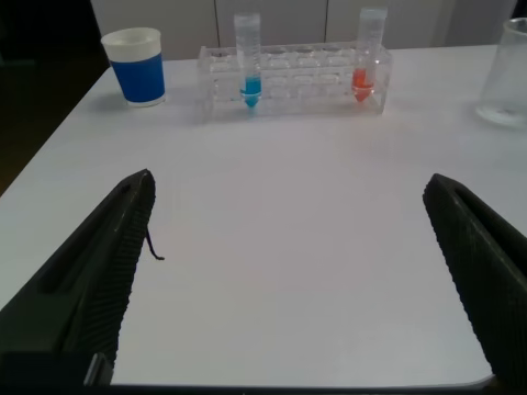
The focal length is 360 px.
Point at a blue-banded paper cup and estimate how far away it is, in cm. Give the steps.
Location: (132, 44)
Opposite edges: (130, 29), (136, 106)
Size in pixels = √((136 - 130)² + (106 - 29)²) = 77 px
Actual size ≈ 10.3 cm
Depth = focal length · actual size / size in pixels = 360 · 10.3 / 77 = 48.2 cm
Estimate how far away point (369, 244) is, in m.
0.295
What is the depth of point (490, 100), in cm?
43.9
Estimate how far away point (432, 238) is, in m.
0.297
